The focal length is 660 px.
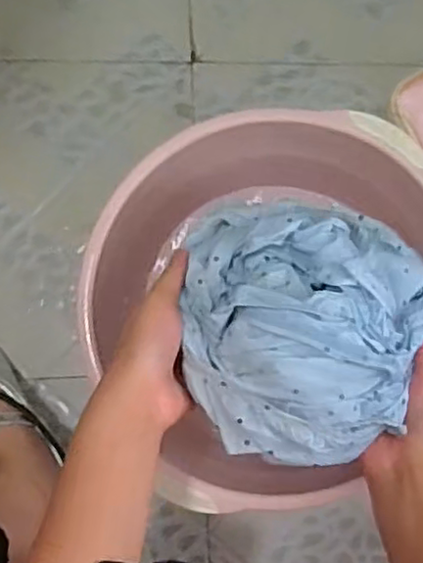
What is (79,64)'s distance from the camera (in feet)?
2.21

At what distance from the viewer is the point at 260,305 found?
407 millimetres

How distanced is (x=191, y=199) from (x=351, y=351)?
0.24 metres

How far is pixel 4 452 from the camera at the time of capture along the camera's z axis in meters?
0.53

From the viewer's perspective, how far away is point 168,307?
43.7cm

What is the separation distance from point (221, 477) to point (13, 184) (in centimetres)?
33.4

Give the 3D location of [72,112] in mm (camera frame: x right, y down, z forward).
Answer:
(-125, -157, 666)

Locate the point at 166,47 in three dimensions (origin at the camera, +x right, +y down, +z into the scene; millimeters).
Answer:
(-38, -224, 672)

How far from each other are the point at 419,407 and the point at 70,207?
0.39 metres

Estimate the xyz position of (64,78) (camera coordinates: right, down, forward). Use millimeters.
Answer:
(-133, -189, 670)

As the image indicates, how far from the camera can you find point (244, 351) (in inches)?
16.38

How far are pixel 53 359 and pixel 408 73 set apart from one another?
0.44 meters

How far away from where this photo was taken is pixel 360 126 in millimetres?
524

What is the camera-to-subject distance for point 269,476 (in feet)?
1.78

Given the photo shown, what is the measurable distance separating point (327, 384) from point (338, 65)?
38.8 centimetres

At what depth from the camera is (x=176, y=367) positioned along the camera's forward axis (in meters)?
0.45

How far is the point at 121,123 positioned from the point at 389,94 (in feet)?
0.86

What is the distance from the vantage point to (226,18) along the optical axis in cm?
67.4
